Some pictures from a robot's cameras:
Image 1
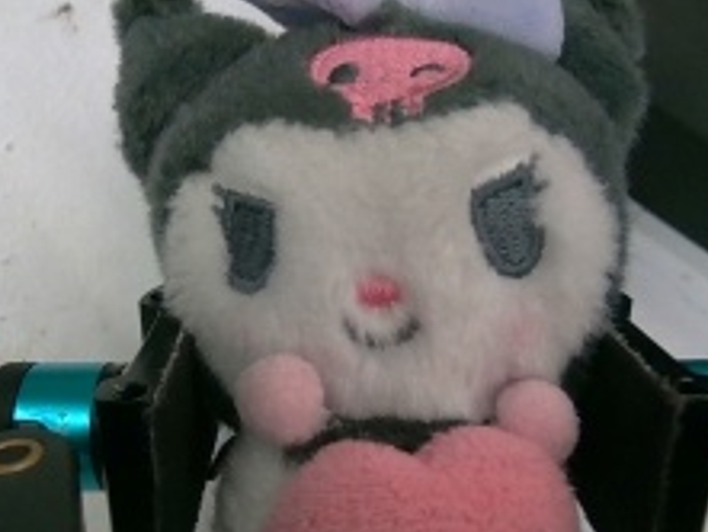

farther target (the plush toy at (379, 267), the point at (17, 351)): The point at (17, 351)
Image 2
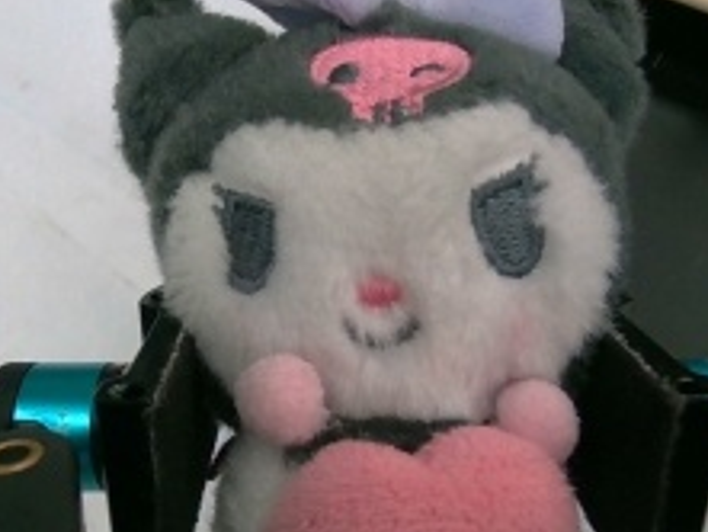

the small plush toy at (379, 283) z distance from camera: 7.9cm
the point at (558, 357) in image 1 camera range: 8.6cm
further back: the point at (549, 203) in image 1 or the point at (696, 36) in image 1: The point at (696, 36) in image 1
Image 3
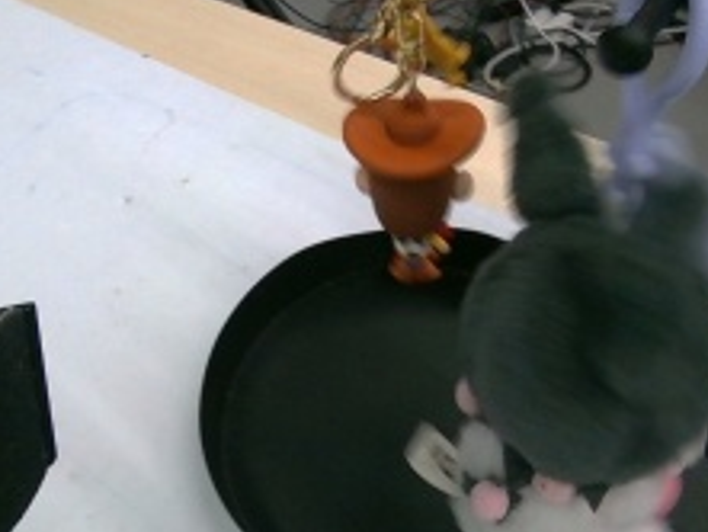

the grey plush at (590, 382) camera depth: 13.7cm
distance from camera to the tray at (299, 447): 27.3cm
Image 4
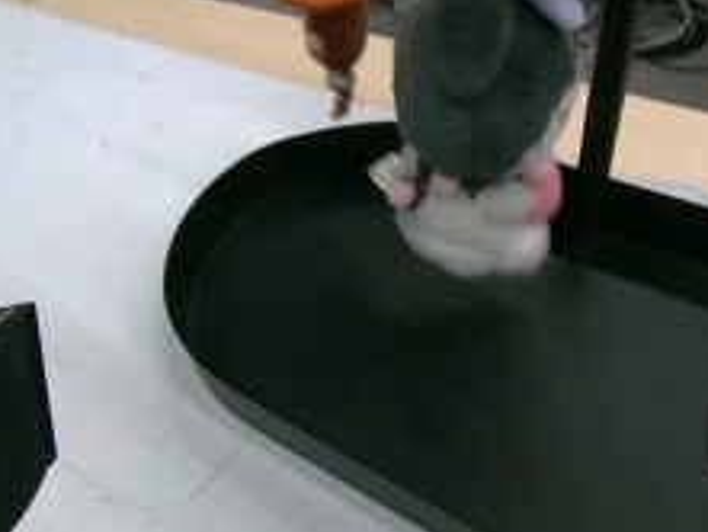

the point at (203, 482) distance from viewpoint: 25.2cm
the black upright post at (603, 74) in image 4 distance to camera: 23.9cm
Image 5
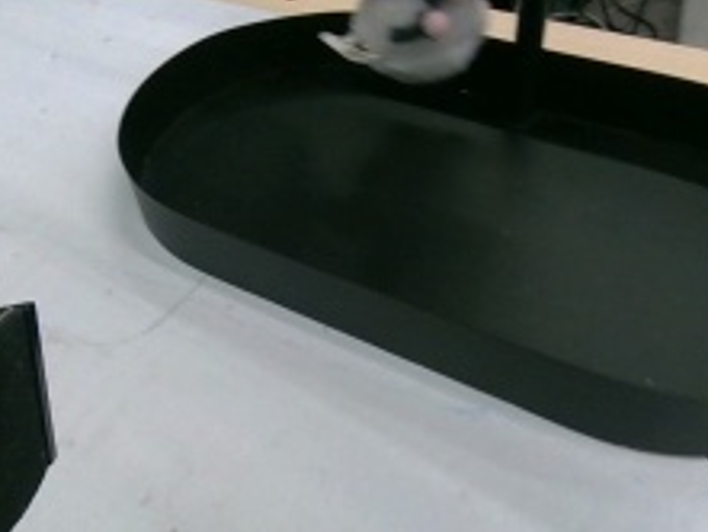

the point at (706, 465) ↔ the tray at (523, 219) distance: 11.2cm
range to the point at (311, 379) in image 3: 28.9cm
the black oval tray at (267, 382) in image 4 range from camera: 27.7cm
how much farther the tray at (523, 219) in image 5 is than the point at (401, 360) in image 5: 4.4cm
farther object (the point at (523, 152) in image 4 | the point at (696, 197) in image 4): The point at (696, 197) in image 4
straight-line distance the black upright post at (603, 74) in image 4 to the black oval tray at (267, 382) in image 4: 16.5cm
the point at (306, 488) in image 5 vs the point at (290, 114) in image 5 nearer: The point at (306, 488) in image 5
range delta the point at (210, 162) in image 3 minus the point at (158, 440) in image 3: 9.5cm
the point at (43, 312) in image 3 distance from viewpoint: 32.3cm
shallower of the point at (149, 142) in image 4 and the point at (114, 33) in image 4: The point at (149, 142) in image 4
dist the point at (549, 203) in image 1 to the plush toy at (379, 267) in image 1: 2.2cm
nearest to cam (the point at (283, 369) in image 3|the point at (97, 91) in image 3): The point at (283, 369) in image 3
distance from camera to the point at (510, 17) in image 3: 141.7cm
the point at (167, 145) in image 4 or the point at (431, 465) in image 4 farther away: The point at (167, 145) in image 4
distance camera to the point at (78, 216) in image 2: 27.5cm
